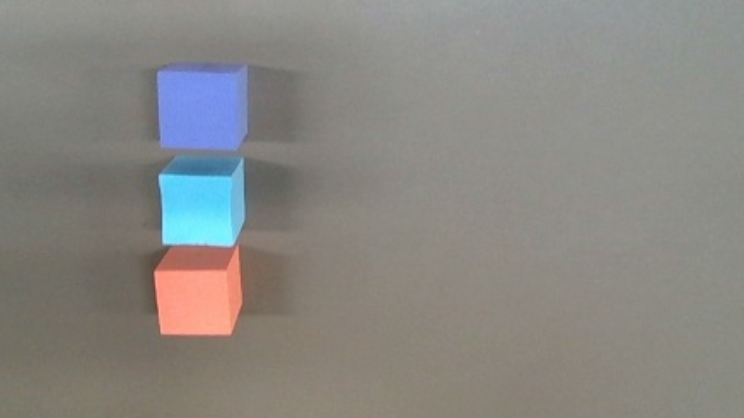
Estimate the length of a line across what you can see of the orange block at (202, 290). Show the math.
Real span ≈ 7.3 cm
Edges: (156, 290), (241, 290)
Span in the image = 241 − 156 = 85 px
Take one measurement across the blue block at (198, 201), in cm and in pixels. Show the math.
Real span ≈ 6.7 cm
Edges: (161, 201), (243, 201)
Span in the image = 243 − 161 = 82 px
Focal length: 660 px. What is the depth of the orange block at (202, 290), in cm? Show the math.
Distance = focal length × real span ÷ span in the image = 660 × 7.3 ÷ 85 = 56.7 cm
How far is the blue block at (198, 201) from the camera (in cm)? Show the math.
Distance = focal length × real span ÷ span in the image = 660 × 6.7 ÷ 82 = 53.9 cm
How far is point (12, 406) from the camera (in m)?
0.671
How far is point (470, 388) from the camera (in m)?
0.644
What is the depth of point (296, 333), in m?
0.632
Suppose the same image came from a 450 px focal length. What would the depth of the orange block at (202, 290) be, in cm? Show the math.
Distance = focal length × real span ÷ span in the image = 450 × 7.3 ÷ 85 = 38.6 cm
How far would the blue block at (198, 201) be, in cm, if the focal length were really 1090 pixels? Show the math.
Distance = focal length × real span ÷ span in the image = 1090 × 6.7 ÷ 82 = 89.1 cm
